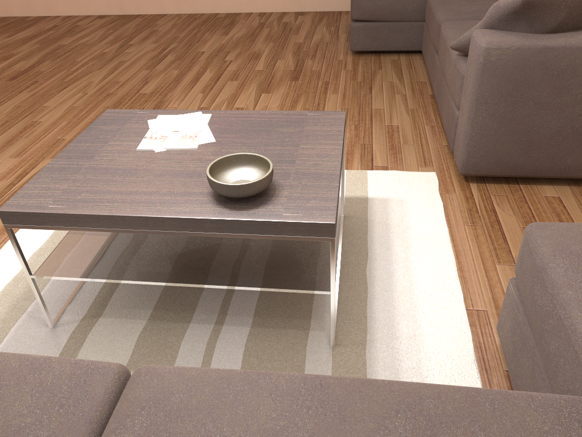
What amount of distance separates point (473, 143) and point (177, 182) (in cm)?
158

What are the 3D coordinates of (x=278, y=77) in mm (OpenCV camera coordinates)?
(-109, -1202, 4290)

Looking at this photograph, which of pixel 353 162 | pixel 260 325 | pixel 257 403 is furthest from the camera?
pixel 353 162

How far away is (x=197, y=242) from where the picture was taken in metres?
1.95

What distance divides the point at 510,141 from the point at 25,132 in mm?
3152

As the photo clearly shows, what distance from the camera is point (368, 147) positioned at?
10.3ft

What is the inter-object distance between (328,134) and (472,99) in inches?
34.7

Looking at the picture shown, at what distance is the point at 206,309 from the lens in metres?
2.02

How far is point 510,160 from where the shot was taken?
2.59 meters

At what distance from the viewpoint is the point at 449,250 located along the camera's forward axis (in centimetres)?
226

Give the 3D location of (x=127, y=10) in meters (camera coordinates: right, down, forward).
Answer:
(-2.11, -2.68, 6.51)

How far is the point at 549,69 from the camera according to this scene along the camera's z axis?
232cm

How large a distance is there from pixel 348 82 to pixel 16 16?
16.9ft

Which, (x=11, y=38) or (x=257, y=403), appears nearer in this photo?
(x=257, y=403)

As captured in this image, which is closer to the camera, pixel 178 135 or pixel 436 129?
pixel 178 135

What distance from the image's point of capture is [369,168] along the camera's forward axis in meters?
2.92

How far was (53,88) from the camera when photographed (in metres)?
4.30

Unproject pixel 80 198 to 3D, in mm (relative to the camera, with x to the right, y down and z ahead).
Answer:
(-706, -68, 1695)

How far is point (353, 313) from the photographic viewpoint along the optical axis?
1963 millimetres

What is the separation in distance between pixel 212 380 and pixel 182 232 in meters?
0.65

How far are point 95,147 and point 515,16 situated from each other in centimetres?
195

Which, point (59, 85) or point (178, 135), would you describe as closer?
point (178, 135)

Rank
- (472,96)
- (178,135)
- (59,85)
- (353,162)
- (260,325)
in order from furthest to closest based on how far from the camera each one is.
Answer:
(59,85) → (353,162) → (472,96) → (178,135) → (260,325)
